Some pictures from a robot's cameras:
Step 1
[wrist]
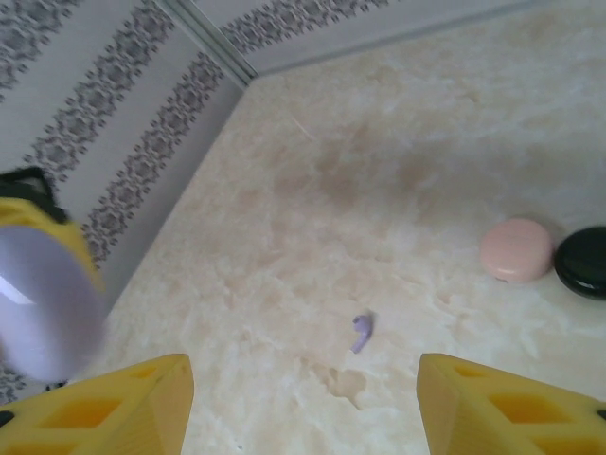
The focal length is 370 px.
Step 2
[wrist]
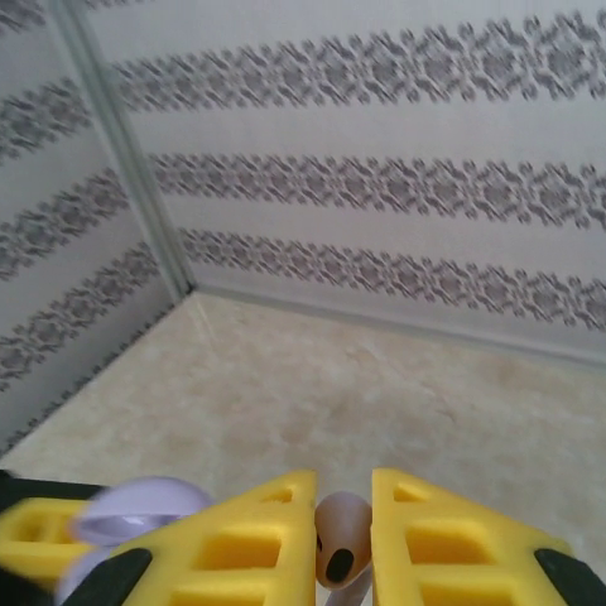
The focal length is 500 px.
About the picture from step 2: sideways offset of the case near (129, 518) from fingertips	67 millimeters to the left
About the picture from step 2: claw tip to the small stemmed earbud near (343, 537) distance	12 millimeters
